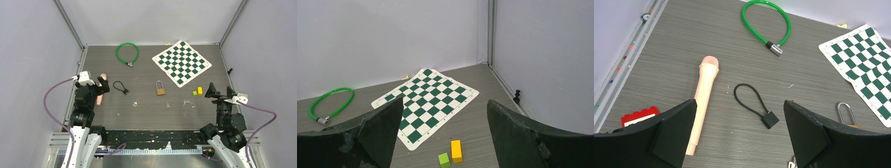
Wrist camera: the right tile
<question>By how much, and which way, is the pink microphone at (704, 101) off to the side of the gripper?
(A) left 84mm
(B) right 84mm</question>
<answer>A</answer>
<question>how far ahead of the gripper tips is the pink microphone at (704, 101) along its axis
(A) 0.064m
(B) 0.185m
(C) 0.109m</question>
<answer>C</answer>
